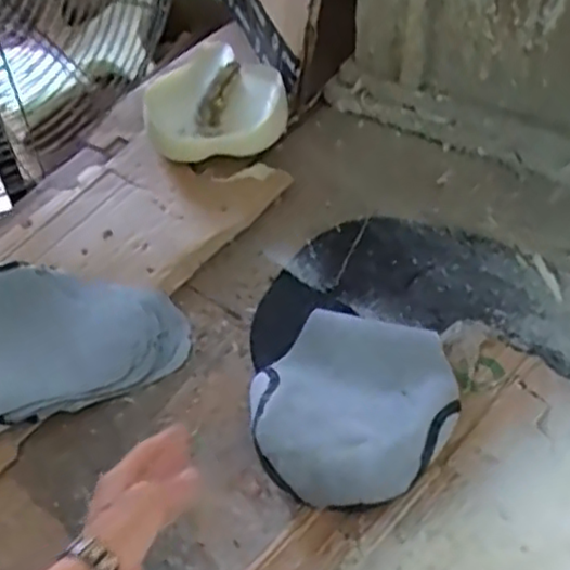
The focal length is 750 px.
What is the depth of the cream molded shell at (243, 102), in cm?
106.1
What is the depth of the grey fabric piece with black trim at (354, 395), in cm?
75.7
